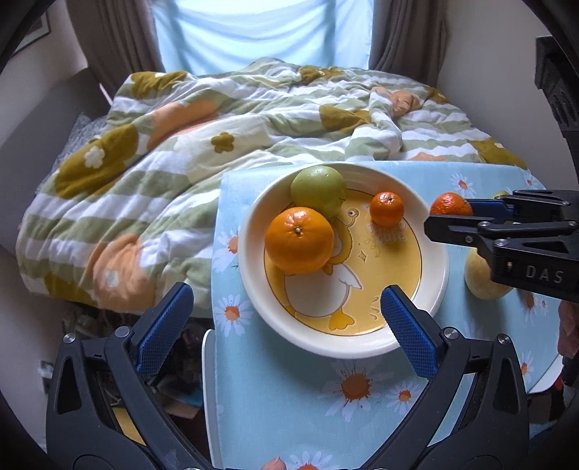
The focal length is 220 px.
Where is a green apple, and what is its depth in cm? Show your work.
Location: (318, 190)
Edge pixels: (294, 178), (343, 199)
Size in pixels = √((343 - 294)² + (199 - 178)²) = 53 px
Physical size ≈ 5.3 cm
Depth = focal length × physical size / size in pixels = 220 × 5.3 / 53 = 22.0 cm
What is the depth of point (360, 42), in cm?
104.1
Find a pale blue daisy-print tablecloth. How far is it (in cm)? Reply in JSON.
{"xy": [289, 397], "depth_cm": 14.5}
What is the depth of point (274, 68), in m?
0.89
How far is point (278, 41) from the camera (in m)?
1.02
